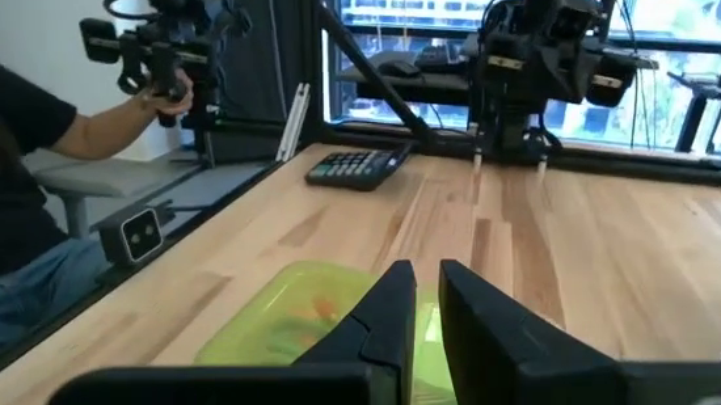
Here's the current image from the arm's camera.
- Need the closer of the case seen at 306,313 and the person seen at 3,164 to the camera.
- The case
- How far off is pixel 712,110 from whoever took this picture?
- 256.0 centimetres
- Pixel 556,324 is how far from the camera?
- 35.8 centimetres
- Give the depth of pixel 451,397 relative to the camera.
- 29.0 centimetres
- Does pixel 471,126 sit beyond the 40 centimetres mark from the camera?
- Yes
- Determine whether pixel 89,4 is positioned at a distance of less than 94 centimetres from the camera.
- No
